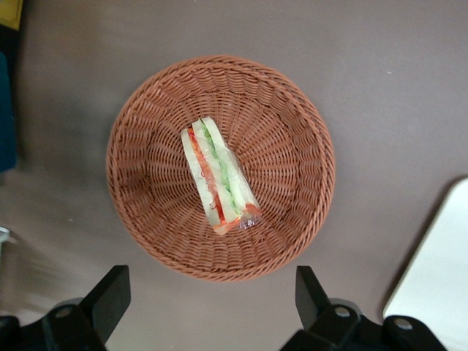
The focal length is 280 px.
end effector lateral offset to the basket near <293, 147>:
Right 9.1 centimetres
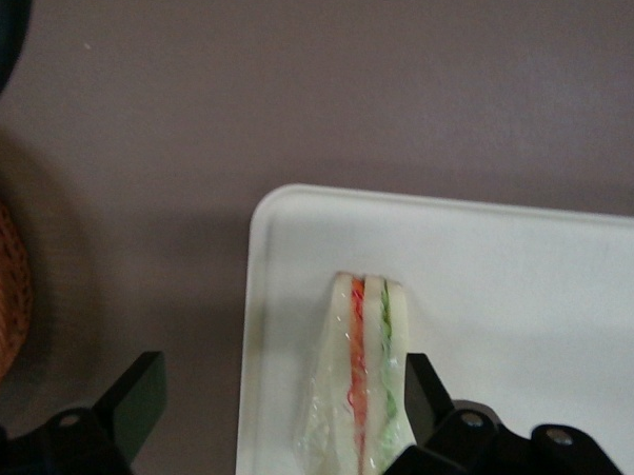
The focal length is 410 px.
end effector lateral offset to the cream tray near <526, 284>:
Right 14.9 centimetres
